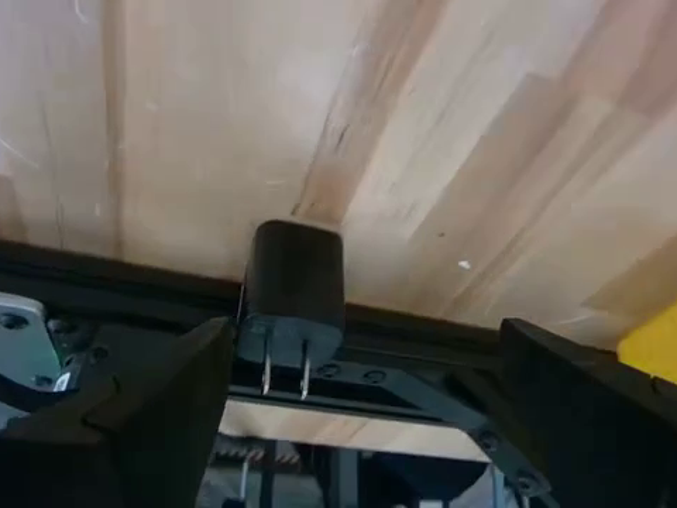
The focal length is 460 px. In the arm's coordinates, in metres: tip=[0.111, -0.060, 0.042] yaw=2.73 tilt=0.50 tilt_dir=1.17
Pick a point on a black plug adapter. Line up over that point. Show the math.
Black plug adapter: at (294, 288)
Where the gripper would land: (357, 190)
Error right in the picture ≈ -0.021 m
Error up in the picture ≈ -0.020 m
Picture right, in the arm's axes = (cos(yaw), sin(yaw)) = (cos(2.73), sin(2.73)) = (-0.916, 0.400)
Picture up, in the arm's axes = (-sin(yaw), cos(yaw)) = (-0.400, -0.916)
Move = error right × picture right + error up × picture up = -0.021 × (-0.916, 0.400) + (-0.020) × (-0.400, -0.916) = (0.027, 0.010) m
New position = tip + move = (0.111, -0.060) + (0.027, 0.010) = (0.138, -0.050) m
Length of the move = √(0.027² + 0.010²) = 0.029 m
Already lined up (within 0.02 m)? 0.029 ≥ 0.02, so no
